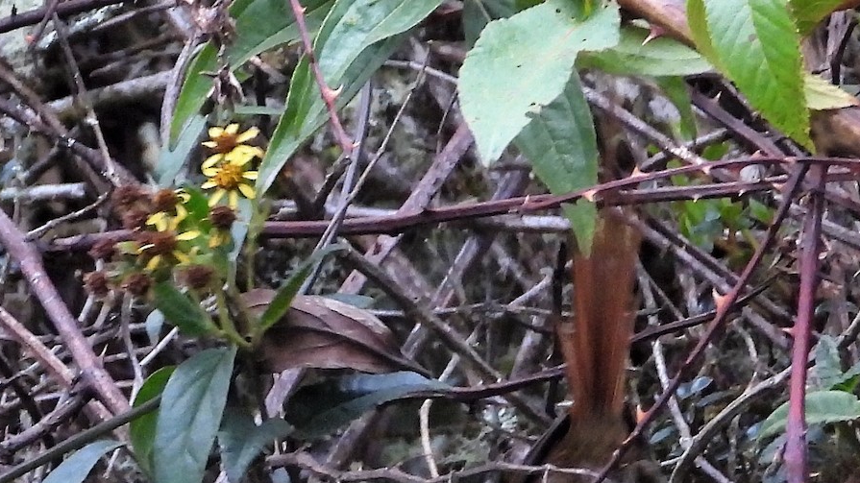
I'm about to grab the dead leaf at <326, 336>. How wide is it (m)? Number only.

0.023

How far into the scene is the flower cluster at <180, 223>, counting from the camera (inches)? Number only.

21.0

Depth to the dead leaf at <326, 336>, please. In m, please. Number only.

0.560

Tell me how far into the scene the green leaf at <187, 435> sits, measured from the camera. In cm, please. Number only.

53.7

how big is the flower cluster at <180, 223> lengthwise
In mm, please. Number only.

69

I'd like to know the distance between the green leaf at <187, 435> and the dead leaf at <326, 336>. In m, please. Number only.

0.056

